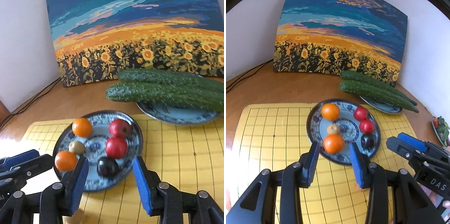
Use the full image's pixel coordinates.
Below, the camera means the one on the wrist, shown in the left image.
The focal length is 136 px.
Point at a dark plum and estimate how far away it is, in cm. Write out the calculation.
Location: (107, 166)
Opposite edges: (96, 167), (119, 167)
Size in pixels = 119 - 96 = 23 px
Real size ≈ 2.7 cm
Depth = focal length · real size / size in pixels = 136 · 2.7 / 23 = 16.0 cm
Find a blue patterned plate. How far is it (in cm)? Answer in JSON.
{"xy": [136, 136], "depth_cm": 19.6}
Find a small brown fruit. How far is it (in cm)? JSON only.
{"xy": [76, 147], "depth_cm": 19.7}
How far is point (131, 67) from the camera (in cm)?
31.7
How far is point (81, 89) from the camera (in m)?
0.375
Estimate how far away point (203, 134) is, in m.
0.171
